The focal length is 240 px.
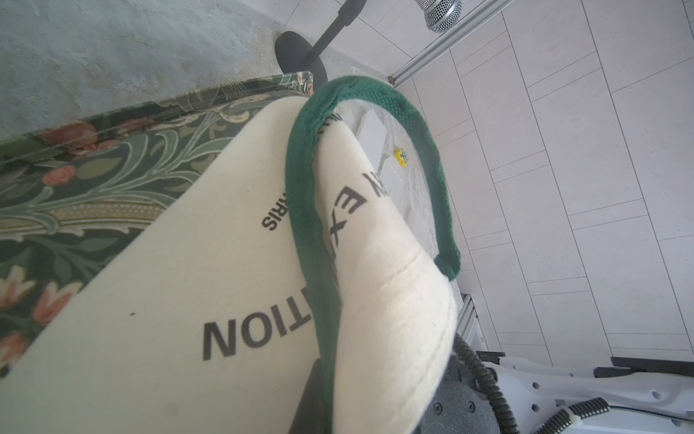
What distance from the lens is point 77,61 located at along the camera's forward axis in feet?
0.735

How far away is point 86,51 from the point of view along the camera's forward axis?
0.758ft

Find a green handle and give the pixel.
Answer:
[307, 195]

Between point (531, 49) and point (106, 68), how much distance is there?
860 mm

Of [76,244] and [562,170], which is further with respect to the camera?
[562,170]

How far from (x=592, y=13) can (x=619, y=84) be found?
15.8cm

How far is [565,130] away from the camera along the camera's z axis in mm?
611

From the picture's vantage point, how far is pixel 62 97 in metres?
0.210

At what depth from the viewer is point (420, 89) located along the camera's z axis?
81.9 cm

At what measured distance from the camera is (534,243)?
2.344 feet

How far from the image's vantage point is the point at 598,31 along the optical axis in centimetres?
53.9

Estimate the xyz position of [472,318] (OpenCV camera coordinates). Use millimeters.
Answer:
(473, 297, 846)

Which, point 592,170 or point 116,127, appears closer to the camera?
point 116,127

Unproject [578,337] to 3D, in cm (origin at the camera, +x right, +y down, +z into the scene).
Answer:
(70.3, 29.7, 70.0)

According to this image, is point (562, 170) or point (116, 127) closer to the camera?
point (116, 127)

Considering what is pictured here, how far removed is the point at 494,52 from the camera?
0.665 meters

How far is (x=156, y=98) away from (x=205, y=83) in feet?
0.220

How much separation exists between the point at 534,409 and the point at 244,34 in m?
0.570
